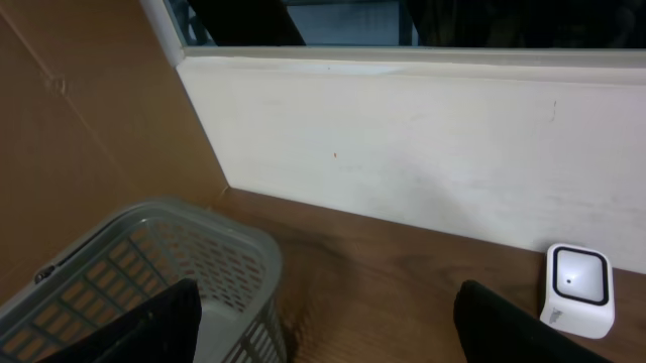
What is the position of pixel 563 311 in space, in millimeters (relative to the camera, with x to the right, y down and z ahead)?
(371, 201, 504)

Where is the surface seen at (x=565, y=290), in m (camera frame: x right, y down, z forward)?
(0.381, 0.173, 0.514)

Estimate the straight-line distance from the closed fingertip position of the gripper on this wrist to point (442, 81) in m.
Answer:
0.484

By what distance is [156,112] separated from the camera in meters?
0.689

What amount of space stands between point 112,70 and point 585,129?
78.1cm

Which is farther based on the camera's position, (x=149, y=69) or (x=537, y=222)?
(x=149, y=69)

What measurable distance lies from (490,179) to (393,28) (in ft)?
1.026

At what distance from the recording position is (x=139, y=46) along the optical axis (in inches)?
24.70

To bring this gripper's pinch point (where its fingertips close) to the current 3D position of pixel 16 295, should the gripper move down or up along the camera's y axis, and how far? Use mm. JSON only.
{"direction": "down", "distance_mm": 105}

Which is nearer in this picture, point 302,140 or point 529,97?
point 529,97

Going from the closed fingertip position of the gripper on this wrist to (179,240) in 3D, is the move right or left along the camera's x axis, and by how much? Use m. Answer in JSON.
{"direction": "left", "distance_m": 0.233}

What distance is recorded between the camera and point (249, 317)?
1.098 feet

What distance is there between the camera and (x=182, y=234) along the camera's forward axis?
50.4 cm

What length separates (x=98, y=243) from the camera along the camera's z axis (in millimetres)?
459

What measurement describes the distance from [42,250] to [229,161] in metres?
0.422

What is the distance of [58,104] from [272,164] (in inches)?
16.44

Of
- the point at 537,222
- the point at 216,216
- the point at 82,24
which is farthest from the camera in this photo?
the point at 537,222

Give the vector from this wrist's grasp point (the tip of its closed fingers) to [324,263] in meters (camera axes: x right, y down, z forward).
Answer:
(-0.001, 0.141, 0.605)

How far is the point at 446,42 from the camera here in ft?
1.714

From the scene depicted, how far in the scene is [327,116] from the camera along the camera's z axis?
636 mm

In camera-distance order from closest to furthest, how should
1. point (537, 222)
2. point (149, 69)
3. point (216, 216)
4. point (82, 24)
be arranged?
1. point (216, 216)
2. point (82, 24)
3. point (537, 222)
4. point (149, 69)

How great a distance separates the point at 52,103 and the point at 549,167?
803 millimetres

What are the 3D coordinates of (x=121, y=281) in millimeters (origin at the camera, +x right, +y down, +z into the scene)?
(-312, 153, 497)

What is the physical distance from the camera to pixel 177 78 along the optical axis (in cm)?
71.8

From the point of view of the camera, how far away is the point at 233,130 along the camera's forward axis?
0.773 m

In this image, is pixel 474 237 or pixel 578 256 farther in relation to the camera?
pixel 474 237

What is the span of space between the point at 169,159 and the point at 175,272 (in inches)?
11.12
